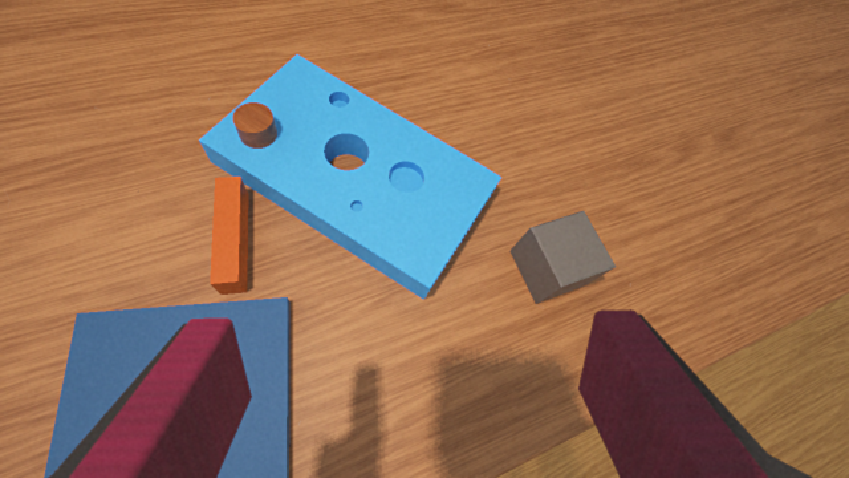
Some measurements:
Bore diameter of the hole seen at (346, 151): 2.8 cm
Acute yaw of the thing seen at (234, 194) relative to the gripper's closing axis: 83 degrees
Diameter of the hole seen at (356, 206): 0.8 cm
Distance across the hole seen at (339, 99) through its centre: 1.4 cm
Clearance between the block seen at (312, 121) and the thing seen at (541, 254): 3.1 cm
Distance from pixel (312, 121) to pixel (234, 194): 6.9 cm
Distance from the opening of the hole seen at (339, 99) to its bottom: 0.9 cm
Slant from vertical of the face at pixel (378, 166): 90 degrees
